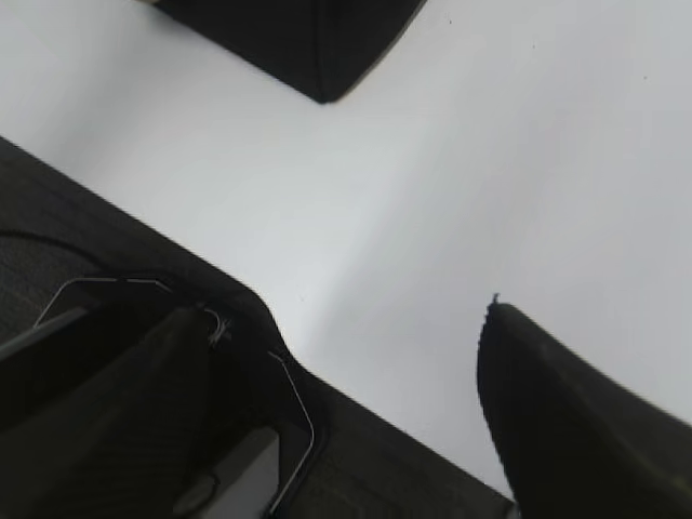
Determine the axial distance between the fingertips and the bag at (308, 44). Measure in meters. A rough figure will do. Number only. 0.21
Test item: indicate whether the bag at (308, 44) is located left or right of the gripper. left
